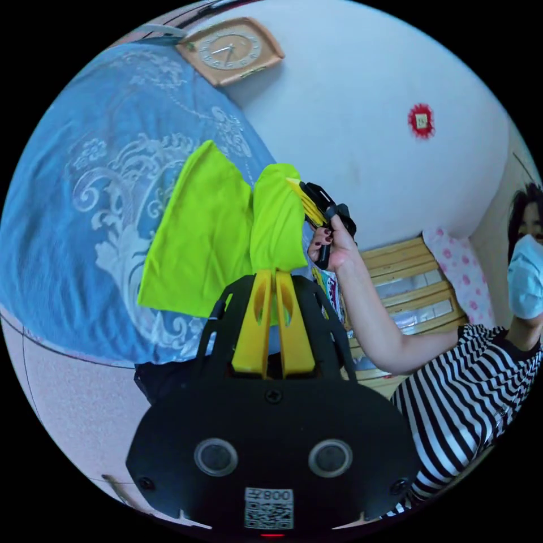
What depth would a depth sensor at the camera report for the spot at pixel 394,248?
A) 66.3 in
B) 106.4 in
A)
What depth would a depth sensor at the camera report for the spot at pixel 410,260?
A) 60.0 in
B) 37.3 in
A)
What depth would a depth sensor at the camera report for the spot at pixel 290,159?
A) 33.9 in
B) 24.1 in
C) 17.1 in
A)
What depth would a depth sensor at the camera report for the spot at pixel 380,170?
A) 71.0 in
B) 16.9 in
C) 34.6 in
D) 145.5 in
C)
What depth would a depth sensor at the camera report for the spot at pixel 275,413?
A) 1.6 in
B) 3.4 in
C) 0.8 in
A)
What depth would a depth sensor at the camera report for the spot at pixel 340,184?
A) 79.4 in
B) 41.0 in
C) 153.8 in
B)
